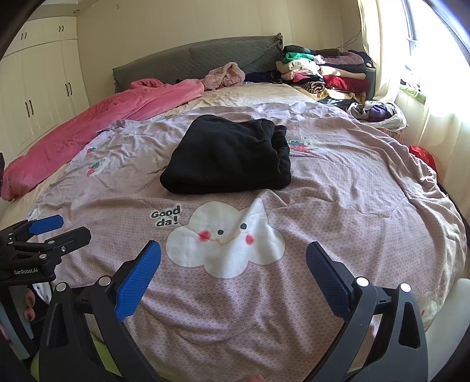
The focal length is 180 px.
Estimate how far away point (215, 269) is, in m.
0.174
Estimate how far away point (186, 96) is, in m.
1.037
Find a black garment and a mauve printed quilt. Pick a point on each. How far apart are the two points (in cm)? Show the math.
Black garment: at (219, 155), depth ≈ 26.0 cm
Mauve printed quilt: at (234, 304), depth ≈ 14.8 cm
Difference in the image plane ≈ 16.2 cm
Depth difference = 26.0 - 14.8 = 11.2 cm
Straight-line distance = sqrt(difference in the image plane^2 + depth difference^2) = sqrt(16.2^2 + 11.2^2) = 19.7 cm
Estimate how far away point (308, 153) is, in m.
0.323
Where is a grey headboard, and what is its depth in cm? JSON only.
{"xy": [257, 53], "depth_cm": 158.1}
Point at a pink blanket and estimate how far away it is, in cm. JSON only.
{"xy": [147, 98], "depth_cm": 89.5}
